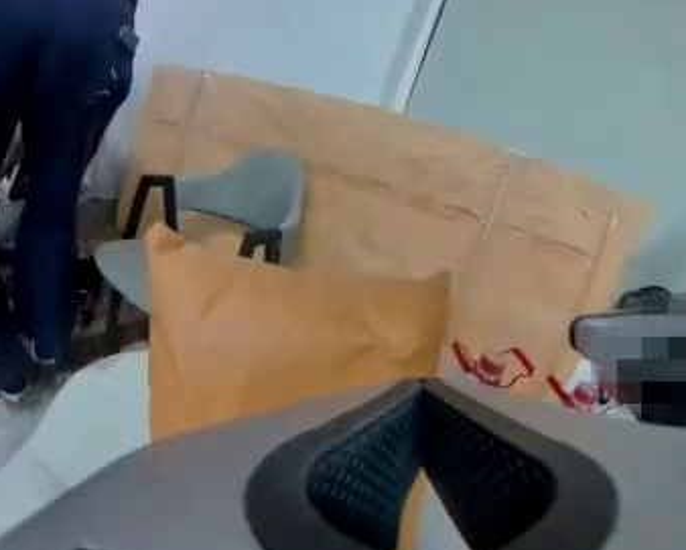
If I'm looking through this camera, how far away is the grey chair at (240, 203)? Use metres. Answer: Roughly 1.014 metres.
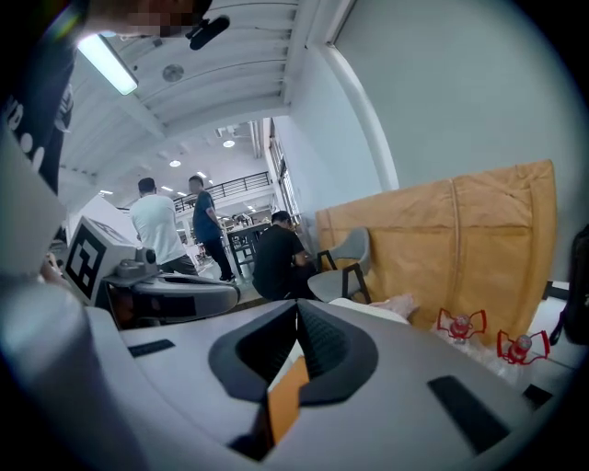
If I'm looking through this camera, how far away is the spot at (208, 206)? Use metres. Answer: Roughly 1.633 metres.
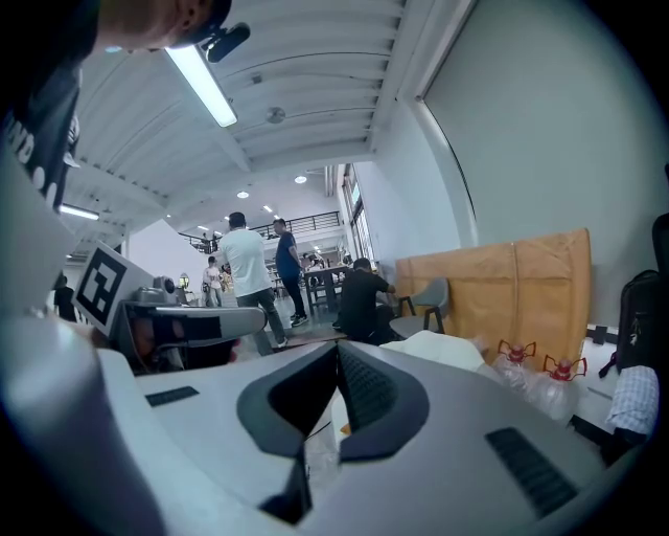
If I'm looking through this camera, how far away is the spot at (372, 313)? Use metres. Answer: Roughly 1.456 metres.
